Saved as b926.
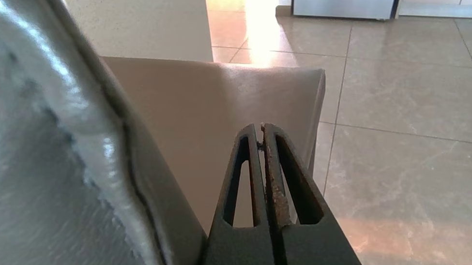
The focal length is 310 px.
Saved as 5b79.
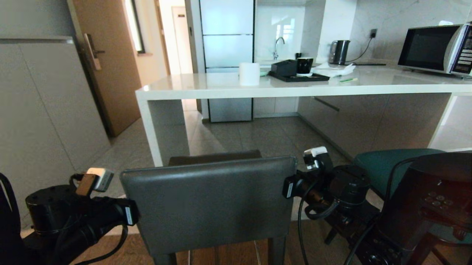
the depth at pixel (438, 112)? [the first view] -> about 1.28 meters
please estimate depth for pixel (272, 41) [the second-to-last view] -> about 1.91 meters
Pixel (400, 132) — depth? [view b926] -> about 1.20 meters
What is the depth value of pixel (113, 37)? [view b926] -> about 0.72 meters
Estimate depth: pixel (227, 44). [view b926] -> about 1.93 meters
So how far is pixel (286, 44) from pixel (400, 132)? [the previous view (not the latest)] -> about 0.90 meters
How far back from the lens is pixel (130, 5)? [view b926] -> about 0.75 meters
